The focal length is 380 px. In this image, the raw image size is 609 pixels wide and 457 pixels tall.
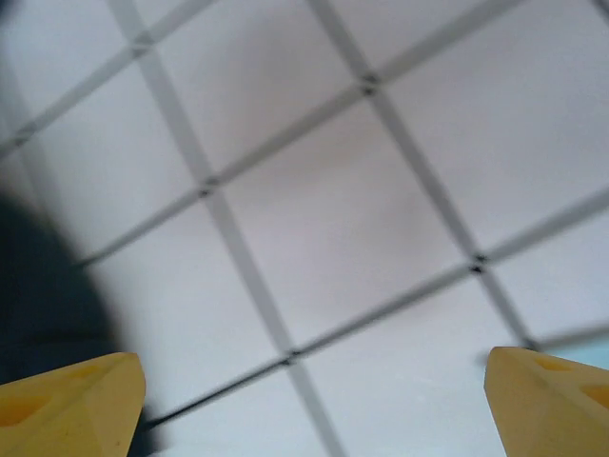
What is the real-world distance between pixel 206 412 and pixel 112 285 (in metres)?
0.09

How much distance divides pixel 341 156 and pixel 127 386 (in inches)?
5.50

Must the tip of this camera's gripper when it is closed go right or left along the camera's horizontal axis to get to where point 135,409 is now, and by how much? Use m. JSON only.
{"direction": "left", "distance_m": 0.043}

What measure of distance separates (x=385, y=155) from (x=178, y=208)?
0.12 m

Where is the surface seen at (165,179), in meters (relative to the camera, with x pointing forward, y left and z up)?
(0.215, 0.080, 0.030)

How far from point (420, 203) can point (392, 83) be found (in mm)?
61

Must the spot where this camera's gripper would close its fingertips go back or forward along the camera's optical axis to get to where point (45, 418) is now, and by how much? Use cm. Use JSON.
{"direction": "back", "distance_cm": 3.1}

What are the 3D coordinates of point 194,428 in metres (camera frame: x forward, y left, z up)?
(0.200, 0.059, -0.105)

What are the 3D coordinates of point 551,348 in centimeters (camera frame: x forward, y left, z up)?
(15.9, -10.6, -5.0)

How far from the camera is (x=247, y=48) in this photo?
207 millimetres

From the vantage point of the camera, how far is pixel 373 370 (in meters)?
0.18

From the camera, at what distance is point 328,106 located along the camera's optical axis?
193mm

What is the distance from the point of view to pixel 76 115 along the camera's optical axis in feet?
0.77

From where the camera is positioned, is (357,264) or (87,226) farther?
(87,226)

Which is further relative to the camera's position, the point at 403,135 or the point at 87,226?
the point at 87,226

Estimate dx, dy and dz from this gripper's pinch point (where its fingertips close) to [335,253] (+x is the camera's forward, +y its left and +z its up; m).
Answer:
(0.093, -0.013, 0.024)

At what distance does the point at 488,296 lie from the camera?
16.7 cm

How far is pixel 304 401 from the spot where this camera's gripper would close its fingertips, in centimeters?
10.5

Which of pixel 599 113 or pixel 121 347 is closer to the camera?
pixel 599 113

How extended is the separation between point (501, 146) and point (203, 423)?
0.20 meters

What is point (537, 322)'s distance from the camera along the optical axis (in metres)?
0.16

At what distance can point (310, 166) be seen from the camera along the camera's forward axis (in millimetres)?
193

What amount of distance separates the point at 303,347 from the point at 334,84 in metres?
0.14

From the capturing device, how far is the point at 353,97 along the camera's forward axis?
0.622 ft

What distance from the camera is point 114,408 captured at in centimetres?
8.1
